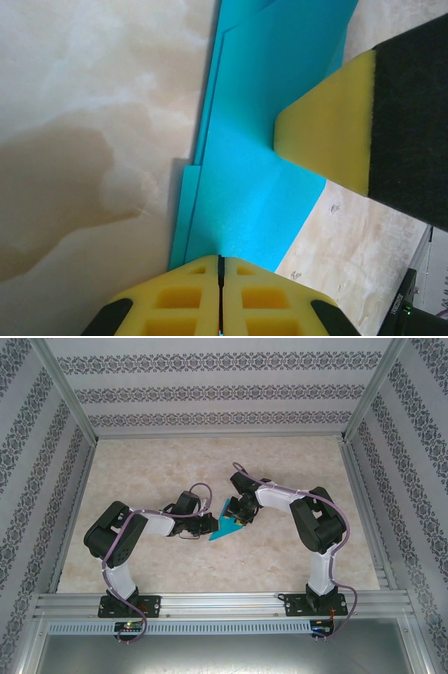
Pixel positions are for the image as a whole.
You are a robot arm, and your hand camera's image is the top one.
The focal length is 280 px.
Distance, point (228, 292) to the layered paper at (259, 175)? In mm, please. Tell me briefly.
It comes to 50 mm.

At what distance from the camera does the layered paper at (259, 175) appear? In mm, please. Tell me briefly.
It's about 106 mm away.

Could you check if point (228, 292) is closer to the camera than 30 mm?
no

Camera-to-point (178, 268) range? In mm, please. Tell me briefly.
Point (178, 268) sits about 80 mm away.

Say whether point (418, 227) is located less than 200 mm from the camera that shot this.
no

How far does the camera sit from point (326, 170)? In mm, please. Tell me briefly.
73 mm or so.

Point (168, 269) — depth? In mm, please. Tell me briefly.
84 mm.

